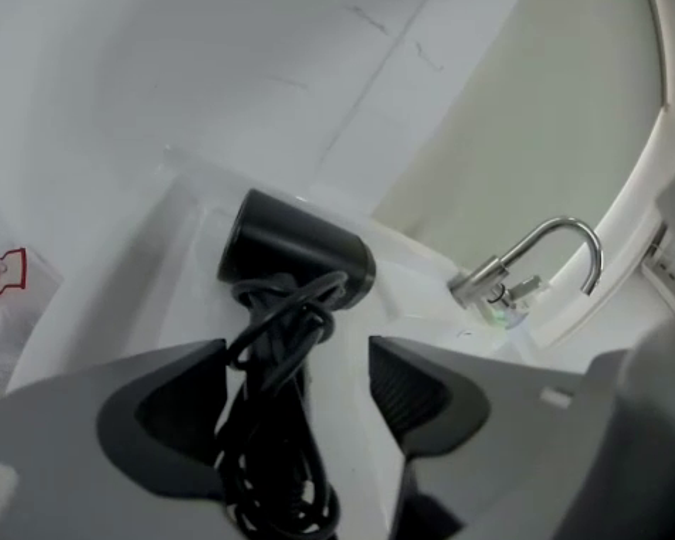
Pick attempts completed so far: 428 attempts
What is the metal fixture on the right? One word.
Faucet
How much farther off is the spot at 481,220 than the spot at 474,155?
14.8 cm
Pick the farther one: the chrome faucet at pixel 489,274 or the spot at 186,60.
The chrome faucet at pixel 489,274
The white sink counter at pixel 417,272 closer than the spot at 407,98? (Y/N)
N
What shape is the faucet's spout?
The spout is curved like a hook.
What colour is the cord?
Black
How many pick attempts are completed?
So far, 428 pick attempts have been completed.
